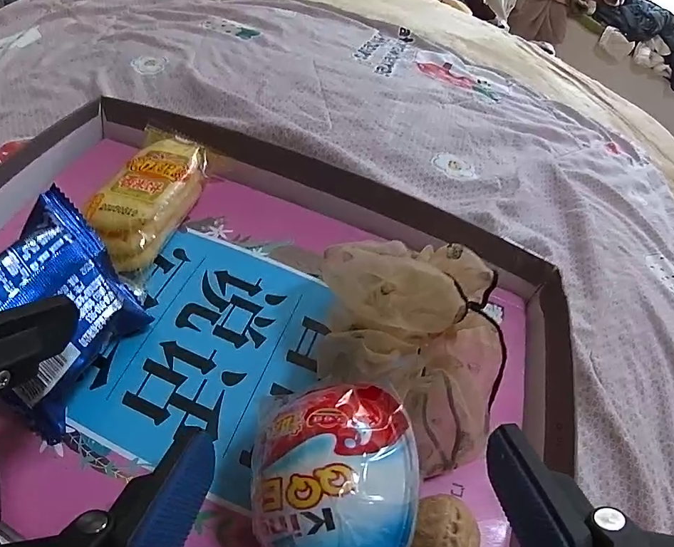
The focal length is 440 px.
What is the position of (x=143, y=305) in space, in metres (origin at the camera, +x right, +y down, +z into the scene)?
(-0.085, 0.013, 0.179)

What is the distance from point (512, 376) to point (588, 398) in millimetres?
53

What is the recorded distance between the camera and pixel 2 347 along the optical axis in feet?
0.265

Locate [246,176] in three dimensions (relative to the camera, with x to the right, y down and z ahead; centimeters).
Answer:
(-5.2, -5.6, 24.6)

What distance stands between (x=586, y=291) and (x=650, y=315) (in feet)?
0.227

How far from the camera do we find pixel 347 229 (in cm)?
24.3

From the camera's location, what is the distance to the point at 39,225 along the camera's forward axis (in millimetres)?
137

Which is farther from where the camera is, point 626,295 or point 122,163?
point 626,295

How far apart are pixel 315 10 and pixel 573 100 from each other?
21.33 inches

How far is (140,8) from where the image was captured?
0.445m

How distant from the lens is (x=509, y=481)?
8.2 cm

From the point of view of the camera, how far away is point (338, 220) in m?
0.246

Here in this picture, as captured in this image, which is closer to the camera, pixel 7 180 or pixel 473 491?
pixel 473 491

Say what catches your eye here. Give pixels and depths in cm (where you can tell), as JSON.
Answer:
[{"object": "blue cookie packet", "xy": [33, 280], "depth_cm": 12.5}, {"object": "beige mesh pouch", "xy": [414, 308]}, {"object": "yellow rice-cracker packet", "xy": [149, 190], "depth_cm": 19.2}, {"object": "shallow box tray", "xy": [561, 329], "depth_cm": 19.8}]

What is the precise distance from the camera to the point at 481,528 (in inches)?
5.64

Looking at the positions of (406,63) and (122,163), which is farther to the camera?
(406,63)

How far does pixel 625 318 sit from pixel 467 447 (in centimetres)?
19.3

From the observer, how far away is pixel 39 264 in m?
0.128
